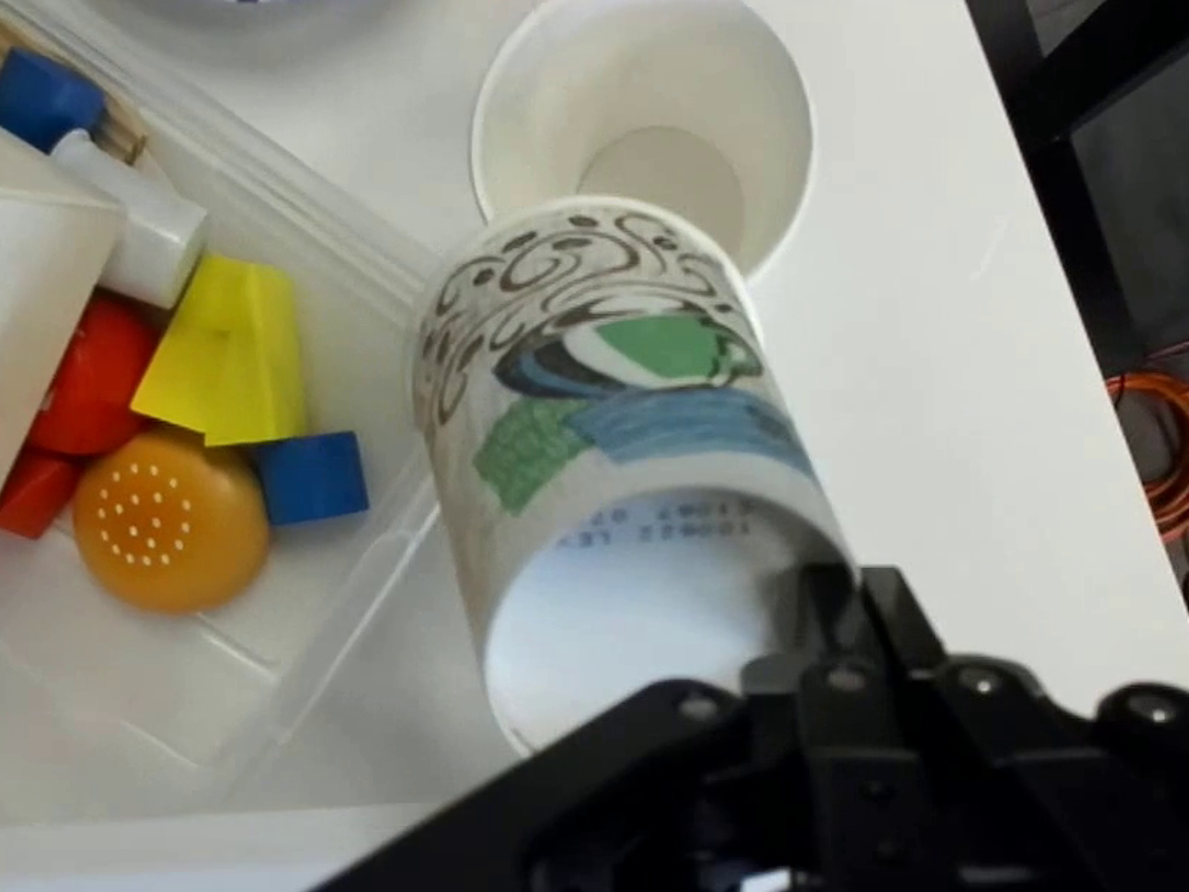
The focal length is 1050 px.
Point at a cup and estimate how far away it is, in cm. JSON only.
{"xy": [644, 95], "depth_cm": 33.2}
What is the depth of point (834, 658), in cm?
13.3
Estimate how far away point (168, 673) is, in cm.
40.5
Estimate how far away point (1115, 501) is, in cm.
38.3
